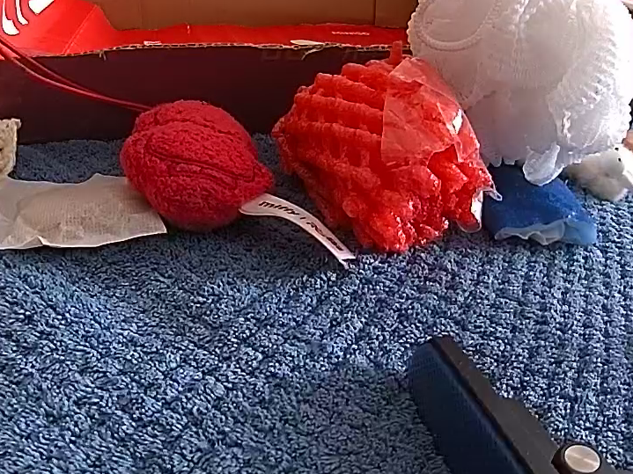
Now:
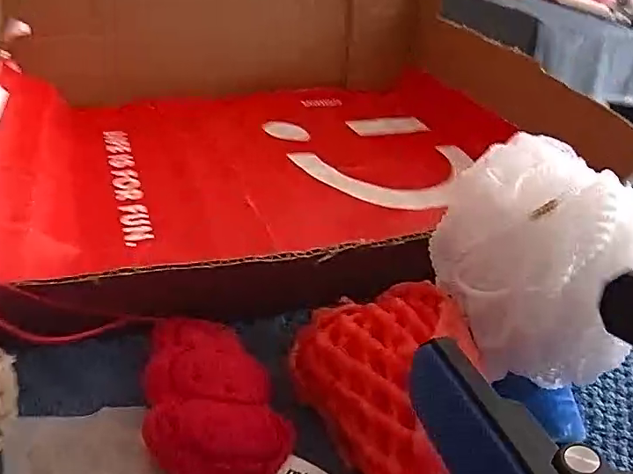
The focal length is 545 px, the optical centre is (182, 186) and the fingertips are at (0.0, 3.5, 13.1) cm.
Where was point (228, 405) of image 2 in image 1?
[203, 128]
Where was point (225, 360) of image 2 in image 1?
[209, 109]
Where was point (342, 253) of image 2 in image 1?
[327, 50]
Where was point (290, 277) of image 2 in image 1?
[279, 75]
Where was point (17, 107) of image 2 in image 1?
[60, 9]
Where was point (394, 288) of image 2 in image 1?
[372, 61]
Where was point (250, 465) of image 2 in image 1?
[220, 175]
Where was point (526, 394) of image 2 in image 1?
[521, 188]
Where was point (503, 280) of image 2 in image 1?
[465, 29]
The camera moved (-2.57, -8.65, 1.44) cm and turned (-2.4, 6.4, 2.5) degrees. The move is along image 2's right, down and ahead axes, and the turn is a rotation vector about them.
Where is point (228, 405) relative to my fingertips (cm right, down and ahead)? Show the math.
In image 1: (203, 128)
Lens distortion: large, but it mostly cancels out here
Without the rotation = (203, 128) rotated by (2.4, -6.4, -2.5) degrees = (139, 105)
Parallax in y = 105 - 405 = -300 px
Pixels from centre = 105 - 186 = -81 px
Depth = (focal length * move down - pixels from centre * move ahead) / parallax = (545 * (-8.65) - (-81) * 1.44) / (-300) = (-4714.25 - (-116.64)) / (-300) = -4597.61 / (-300) = 15.3 cm
Right of the camera ~ 1.4 cm
Down from the camera ~ 6.6 cm
Offset = (right, down, depth) - fingertips = (1.4, 6.6, 15.3) - (0.0, 3.5, 13.1) = (1.4, 3.1, 2.2) cm
Between the fingers? no
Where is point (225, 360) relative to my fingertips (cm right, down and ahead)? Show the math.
In image 1: (209, 109)
Lens distortion: small
Without the rotation = (209, 109) rotated by (2.4, -6.4, -2.5) degrees = (144, 86)
Parallax in y = 86 - 360 = -274 px
Pixels from centre = 86 - 186 = -100 px
Depth = (focal length * move down - pixels from centre * move ahead) / parallax = (545 * (-8.65) - (-100) * 1.44) / (-274) = (-4714.25 - (-144)) / (-274) = -4570.25 / (-274) = 16.7 cm
Right of the camera ~ 1.4 cm
Down from the camera ~ 5.5 cm
Offset = (right, down, depth) - fingertips = (1.4, 5.5, 16.7) - (0.0, 3.5, 13.1) = (1.4, 2.0, 3.6) cm
Between the fingers? no
